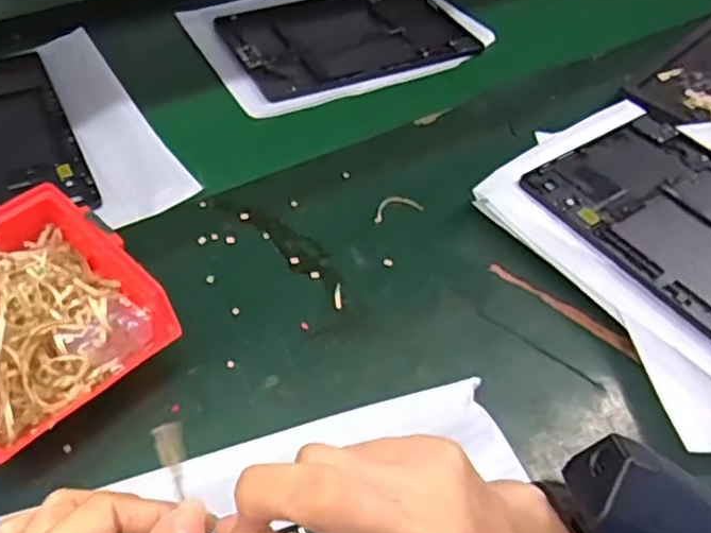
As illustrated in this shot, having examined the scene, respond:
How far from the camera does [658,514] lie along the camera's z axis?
243 mm

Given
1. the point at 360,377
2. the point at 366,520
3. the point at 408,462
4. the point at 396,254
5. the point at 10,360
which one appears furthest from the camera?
the point at 396,254

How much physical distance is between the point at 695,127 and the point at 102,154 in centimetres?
48.3

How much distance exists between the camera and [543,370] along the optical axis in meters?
0.445

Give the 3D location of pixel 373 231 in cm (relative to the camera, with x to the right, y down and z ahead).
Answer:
(1.1, -2.6, 50.0)

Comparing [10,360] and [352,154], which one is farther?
[352,154]

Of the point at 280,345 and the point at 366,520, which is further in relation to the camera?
the point at 280,345

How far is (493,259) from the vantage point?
50.0 centimetres

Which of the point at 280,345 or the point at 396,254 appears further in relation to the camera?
the point at 396,254

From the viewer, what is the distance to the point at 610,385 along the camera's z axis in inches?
17.53

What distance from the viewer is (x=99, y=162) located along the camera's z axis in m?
0.510

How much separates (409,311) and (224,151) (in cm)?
21.8

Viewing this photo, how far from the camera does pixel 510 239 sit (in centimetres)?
50.7

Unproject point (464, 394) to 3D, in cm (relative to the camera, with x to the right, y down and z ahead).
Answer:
(6.1, 7.4, 39.8)

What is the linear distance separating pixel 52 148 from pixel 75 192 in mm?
59

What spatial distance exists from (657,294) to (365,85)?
1.023 ft

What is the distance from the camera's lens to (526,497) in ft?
0.941

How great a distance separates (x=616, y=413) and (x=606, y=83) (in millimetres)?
348

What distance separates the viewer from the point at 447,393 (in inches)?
15.61

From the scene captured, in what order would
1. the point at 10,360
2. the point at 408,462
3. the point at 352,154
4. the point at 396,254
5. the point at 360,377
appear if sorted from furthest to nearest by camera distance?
the point at 352,154 → the point at 396,254 → the point at 360,377 → the point at 10,360 → the point at 408,462

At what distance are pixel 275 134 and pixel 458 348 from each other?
25.7 cm

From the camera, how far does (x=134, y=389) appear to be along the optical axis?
0.383 meters

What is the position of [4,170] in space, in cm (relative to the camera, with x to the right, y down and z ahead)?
(-28.4, -7.8, 50.0)
